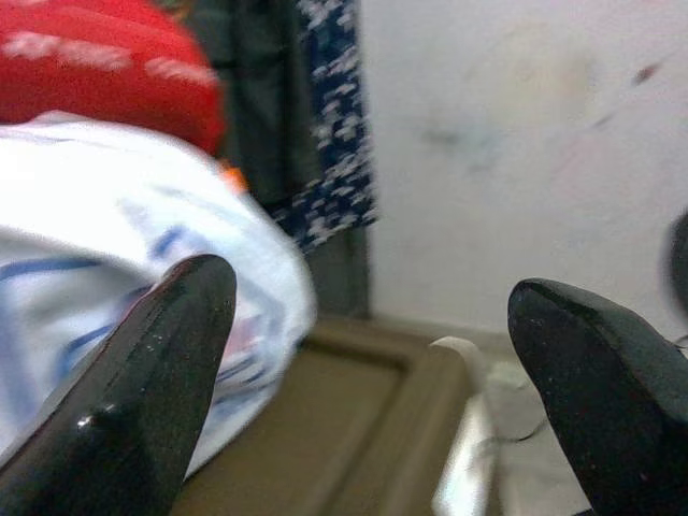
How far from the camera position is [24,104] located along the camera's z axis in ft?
0.860

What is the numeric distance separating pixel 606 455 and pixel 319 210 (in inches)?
36.98

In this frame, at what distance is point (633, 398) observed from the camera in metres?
0.063

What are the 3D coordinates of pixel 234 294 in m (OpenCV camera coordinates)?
(-0.027, 0.009, 0.106)

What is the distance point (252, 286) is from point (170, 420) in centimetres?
22.2

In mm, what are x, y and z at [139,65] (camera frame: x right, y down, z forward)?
(-150, -141, 316)

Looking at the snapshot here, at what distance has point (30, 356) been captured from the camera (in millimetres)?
185

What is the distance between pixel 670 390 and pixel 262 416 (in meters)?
0.278

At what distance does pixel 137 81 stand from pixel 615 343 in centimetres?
34.4

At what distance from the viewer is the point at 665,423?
0.189 feet

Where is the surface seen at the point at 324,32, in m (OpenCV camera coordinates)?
(-0.049, -0.512, 0.988)

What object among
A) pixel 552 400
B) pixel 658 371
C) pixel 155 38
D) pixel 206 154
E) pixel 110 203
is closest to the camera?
pixel 658 371

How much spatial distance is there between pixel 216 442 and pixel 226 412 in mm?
17

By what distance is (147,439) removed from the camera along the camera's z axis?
0.062 m

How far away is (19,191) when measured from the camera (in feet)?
0.667

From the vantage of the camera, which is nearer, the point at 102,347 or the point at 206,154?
the point at 102,347

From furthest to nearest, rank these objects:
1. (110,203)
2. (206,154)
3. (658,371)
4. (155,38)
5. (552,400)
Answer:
(206,154) → (155,38) → (110,203) → (552,400) → (658,371)

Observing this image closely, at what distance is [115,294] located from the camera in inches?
8.38

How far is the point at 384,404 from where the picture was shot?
305mm

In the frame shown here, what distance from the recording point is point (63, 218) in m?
0.205

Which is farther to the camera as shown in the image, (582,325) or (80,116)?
(80,116)

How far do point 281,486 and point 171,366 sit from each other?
214 mm

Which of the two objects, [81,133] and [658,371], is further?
[81,133]
